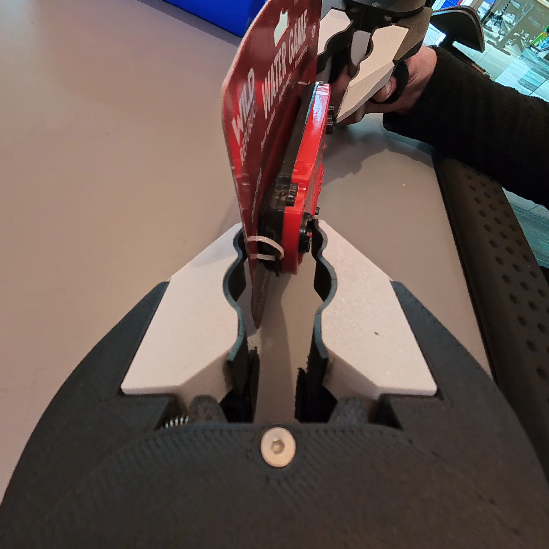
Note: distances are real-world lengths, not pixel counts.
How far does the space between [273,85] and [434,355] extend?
12.2 cm

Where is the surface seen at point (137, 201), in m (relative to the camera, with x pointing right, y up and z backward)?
(-0.096, 0.052, -0.196)

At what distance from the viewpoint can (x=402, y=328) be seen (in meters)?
0.077

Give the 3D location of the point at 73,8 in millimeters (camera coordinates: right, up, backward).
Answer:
(-201, 269, -265)

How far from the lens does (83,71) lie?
233 mm

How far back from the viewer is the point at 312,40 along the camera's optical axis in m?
0.169

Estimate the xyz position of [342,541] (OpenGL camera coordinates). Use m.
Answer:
(0.010, -0.037, -0.042)

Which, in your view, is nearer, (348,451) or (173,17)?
(348,451)

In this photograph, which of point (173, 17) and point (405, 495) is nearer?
point (405, 495)

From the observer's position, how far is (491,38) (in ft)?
11.616

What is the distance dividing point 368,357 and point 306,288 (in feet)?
0.469

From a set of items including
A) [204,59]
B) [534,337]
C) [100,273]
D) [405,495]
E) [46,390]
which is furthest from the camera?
[204,59]

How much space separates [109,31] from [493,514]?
0.411 metres

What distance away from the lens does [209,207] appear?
0.215 m

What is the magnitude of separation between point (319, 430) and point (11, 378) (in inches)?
6.05

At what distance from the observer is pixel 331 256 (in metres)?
0.104

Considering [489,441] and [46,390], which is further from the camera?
[46,390]

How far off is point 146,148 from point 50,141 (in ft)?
0.202

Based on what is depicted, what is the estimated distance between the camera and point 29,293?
0.152m

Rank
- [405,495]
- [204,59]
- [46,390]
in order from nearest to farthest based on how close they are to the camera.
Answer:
[405,495] < [46,390] < [204,59]

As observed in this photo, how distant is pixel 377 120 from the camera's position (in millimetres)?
372

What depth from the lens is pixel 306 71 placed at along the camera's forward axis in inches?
6.84

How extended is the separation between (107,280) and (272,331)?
10.4 cm
